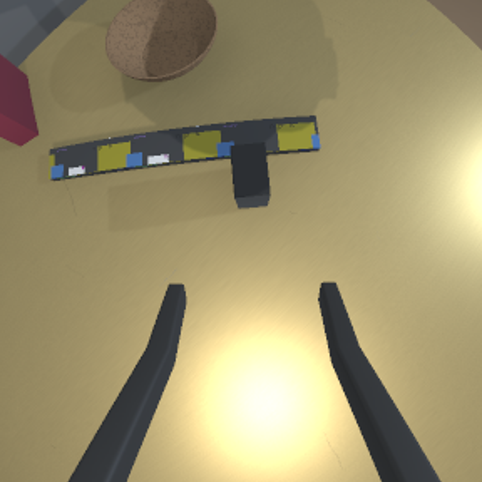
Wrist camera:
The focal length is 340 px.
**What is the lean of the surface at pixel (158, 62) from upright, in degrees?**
90°

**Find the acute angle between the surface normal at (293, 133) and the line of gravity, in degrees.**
0°

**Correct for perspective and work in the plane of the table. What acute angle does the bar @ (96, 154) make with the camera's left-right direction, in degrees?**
5°

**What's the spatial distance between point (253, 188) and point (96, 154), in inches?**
5.5 inches

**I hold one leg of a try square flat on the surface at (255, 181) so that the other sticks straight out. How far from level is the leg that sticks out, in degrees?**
90°

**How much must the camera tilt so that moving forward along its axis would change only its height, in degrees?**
3°

